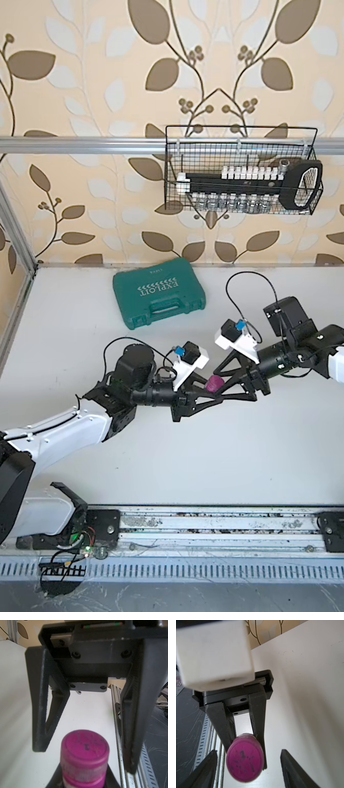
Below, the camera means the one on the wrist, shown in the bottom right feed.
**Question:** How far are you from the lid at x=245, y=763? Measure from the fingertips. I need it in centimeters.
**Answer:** 1.4 cm

